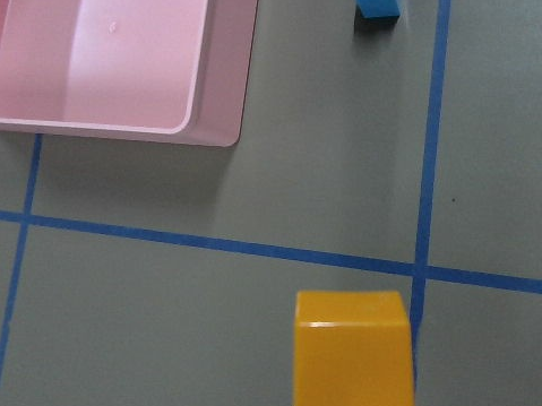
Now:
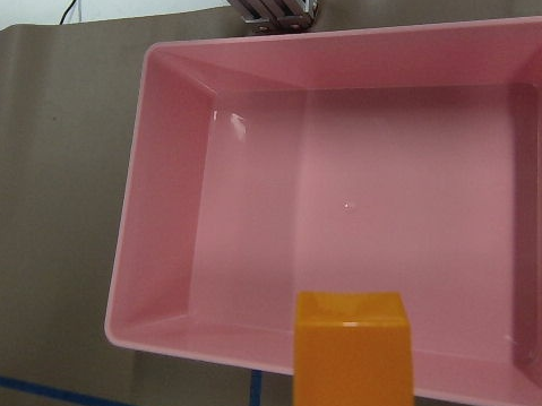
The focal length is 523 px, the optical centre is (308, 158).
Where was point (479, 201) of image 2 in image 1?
hidden
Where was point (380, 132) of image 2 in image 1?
out of view
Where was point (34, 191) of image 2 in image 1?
out of view
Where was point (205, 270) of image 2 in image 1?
[0, 87]
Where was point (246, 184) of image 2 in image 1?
[39, 14]
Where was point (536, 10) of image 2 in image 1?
out of view
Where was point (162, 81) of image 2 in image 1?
out of view
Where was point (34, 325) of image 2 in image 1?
out of view
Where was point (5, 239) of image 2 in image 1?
out of view
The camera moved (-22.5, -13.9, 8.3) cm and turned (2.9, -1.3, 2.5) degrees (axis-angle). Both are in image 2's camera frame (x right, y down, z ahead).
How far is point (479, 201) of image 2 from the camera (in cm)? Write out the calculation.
Same point in image 1: hidden, so can't triangulate
Estimated depth ≈ 42.3 cm
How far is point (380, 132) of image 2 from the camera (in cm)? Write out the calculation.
Same point in image 1: out of view, so can't triangulate
Estimated depth ≈ 46.2 cm
